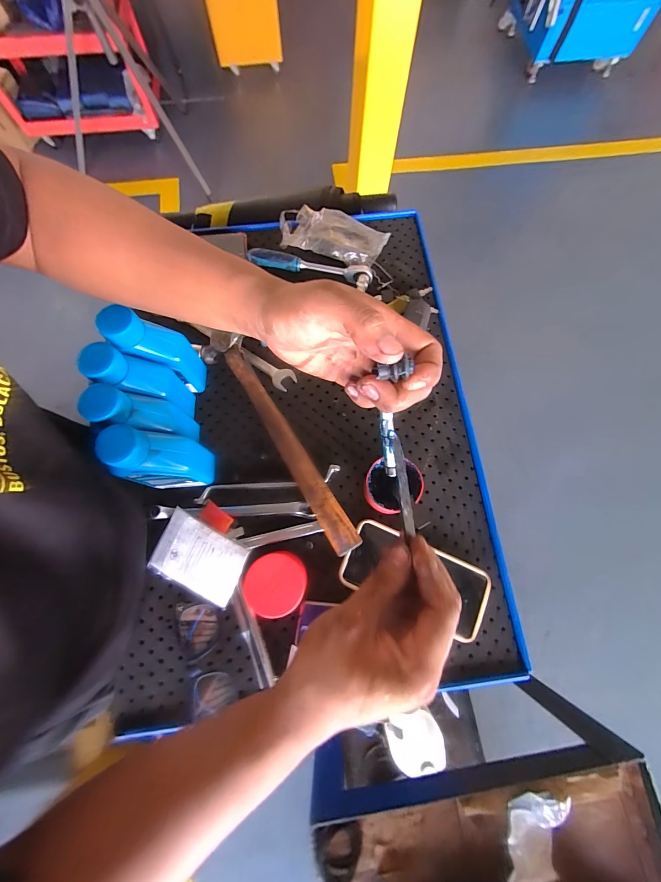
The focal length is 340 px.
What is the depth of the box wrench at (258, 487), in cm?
42.9
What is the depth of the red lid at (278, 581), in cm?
36.3
